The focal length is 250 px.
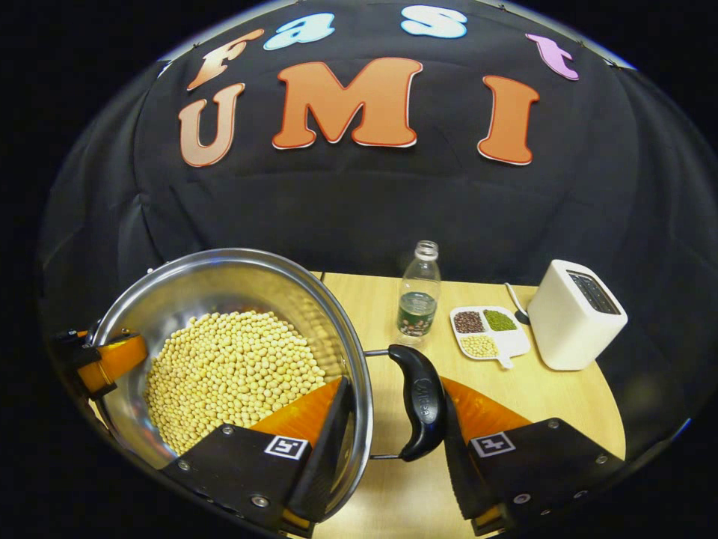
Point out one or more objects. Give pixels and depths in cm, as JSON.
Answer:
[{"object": "white toaster", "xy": [575, 314], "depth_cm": 26.6}, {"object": "bottle", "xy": [418, 296], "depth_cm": 32.8}, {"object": "pot", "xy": [220, 284], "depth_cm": 21.7}, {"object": "spoon", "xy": [520, 312], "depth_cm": 46.8}]

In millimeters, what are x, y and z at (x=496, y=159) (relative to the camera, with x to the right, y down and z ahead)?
(332, -316, 464)

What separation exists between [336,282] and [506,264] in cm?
50.3

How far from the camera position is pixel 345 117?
0.460 m

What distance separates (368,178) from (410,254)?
262 mm

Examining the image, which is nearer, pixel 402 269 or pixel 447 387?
pixel 447 387

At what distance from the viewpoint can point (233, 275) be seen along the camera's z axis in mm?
210

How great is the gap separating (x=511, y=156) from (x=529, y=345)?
0.510 metres

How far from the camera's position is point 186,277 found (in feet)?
0.664

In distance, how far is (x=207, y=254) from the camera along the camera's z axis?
20.6 centimetres

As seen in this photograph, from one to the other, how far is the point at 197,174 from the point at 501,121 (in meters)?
0.859

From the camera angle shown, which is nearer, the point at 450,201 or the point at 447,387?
the point at 447,387

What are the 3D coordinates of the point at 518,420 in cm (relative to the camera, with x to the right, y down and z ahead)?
(6.6, 7.4, 6.6)

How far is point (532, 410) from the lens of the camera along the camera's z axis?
245 millimetres

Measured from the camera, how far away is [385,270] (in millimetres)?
689

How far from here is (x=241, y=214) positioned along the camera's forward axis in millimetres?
632

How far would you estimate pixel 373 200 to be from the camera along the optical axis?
57.9 centimetres

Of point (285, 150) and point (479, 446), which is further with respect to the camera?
point (285, 150)
